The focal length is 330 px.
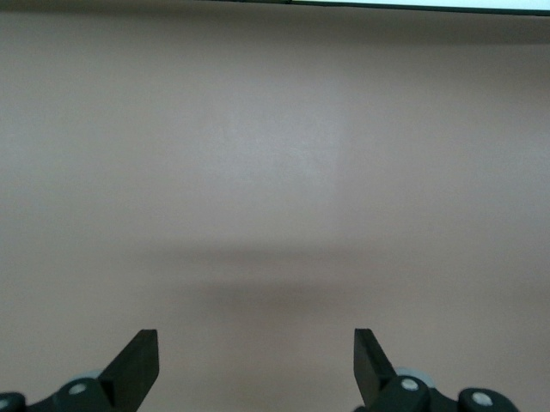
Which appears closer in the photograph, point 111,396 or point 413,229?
point 111,396

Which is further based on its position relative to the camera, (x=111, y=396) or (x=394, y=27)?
(x=394, y=27)

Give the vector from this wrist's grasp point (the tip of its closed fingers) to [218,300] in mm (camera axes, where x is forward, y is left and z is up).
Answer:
(421, 93, -98)

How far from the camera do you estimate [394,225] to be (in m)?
0.585

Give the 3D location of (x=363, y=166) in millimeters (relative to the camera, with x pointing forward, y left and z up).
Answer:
(579, -150, 75)

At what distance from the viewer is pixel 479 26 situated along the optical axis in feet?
1.871

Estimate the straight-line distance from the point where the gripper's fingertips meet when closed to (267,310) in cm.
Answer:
43.9

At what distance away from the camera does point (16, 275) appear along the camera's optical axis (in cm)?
57.6

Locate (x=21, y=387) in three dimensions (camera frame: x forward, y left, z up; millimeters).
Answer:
(585, 452, -314)

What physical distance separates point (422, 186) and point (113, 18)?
1.981ft

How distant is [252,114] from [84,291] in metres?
0.426

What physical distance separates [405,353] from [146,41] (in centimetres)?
71.0

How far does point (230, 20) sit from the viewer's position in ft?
1.843

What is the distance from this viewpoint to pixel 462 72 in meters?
0.574

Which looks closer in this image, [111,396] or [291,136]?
[111,396]

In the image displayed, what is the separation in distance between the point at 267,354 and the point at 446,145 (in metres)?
0.487

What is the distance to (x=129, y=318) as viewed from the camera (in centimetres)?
58.4

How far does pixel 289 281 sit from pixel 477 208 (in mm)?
358

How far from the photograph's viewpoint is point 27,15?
55.5 centimetres

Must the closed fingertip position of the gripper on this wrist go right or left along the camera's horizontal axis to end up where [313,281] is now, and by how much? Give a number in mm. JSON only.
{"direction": "right", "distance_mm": 73}

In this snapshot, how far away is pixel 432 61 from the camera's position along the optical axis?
1.877 ft

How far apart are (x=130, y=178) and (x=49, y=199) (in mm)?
145

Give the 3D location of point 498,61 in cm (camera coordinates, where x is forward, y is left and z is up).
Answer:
(57.4, -38.5, 25.8)

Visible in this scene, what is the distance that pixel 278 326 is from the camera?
0.590 meters

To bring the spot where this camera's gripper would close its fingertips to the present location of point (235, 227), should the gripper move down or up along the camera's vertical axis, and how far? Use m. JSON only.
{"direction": "up", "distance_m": 0.032}
